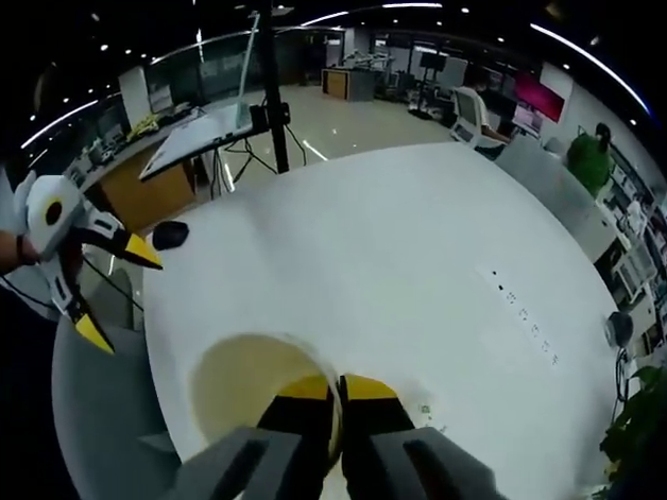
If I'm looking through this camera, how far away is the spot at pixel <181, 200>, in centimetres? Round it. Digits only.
149

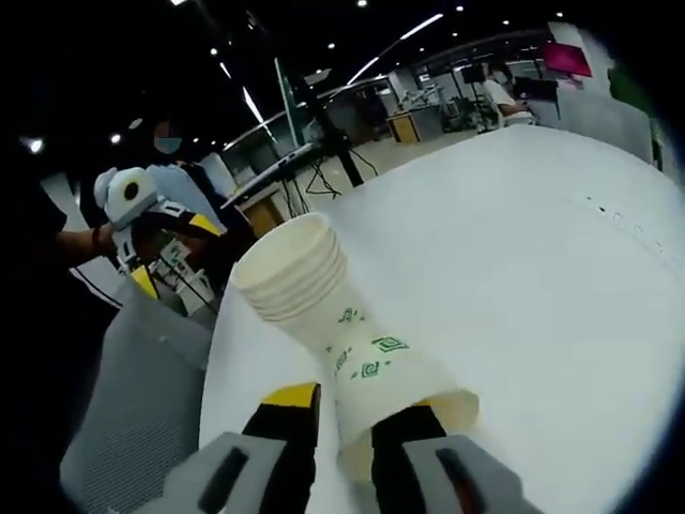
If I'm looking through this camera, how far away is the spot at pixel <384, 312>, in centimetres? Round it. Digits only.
21

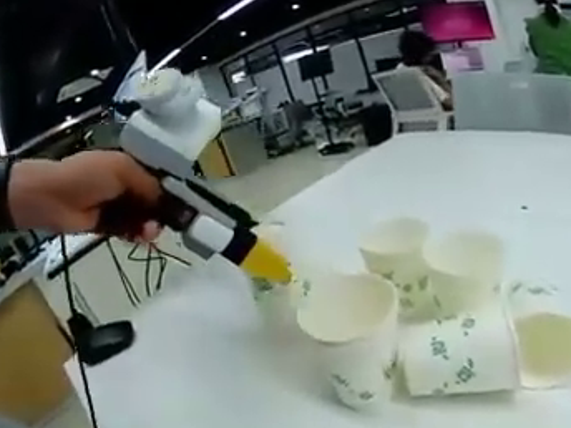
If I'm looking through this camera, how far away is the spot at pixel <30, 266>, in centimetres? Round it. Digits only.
141

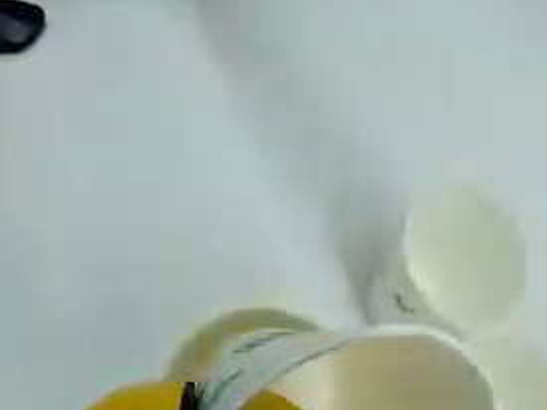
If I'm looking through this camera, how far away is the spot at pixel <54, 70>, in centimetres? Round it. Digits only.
31

